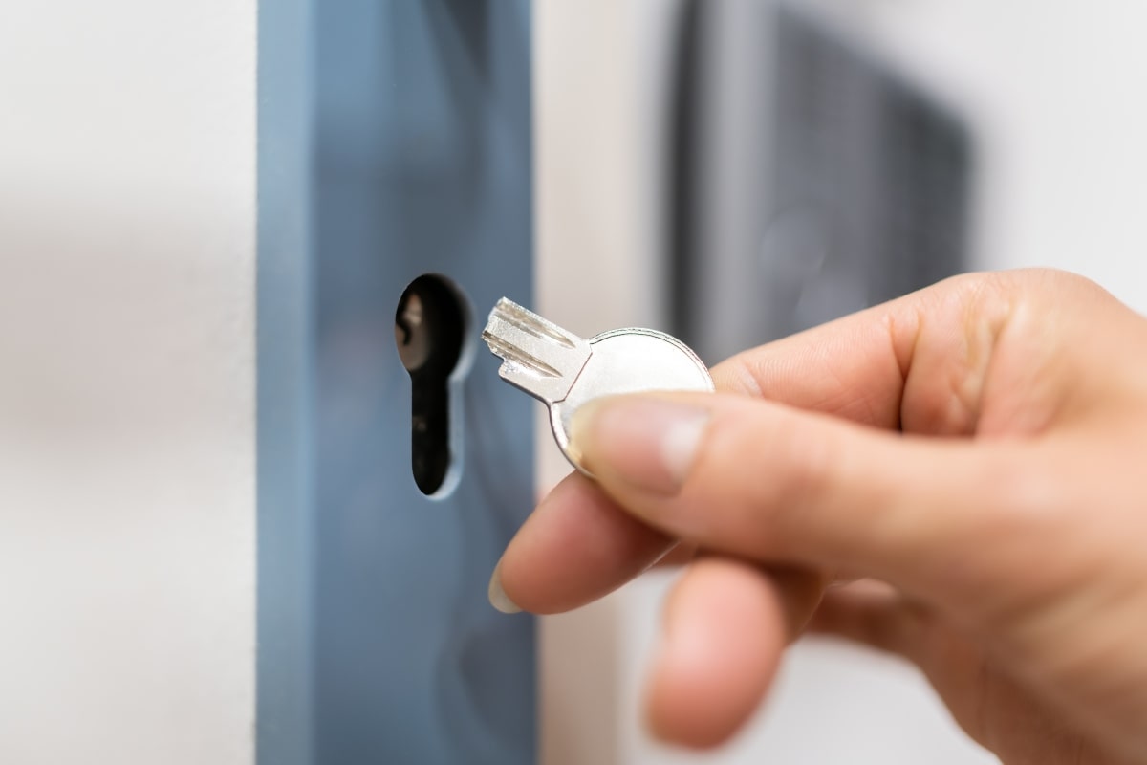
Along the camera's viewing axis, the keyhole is 19 cm out.
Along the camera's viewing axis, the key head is 17 cm out.
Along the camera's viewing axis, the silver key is 17 cm out.
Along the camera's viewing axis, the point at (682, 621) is 14 cm out.
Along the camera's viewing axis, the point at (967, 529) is 14 cm out.
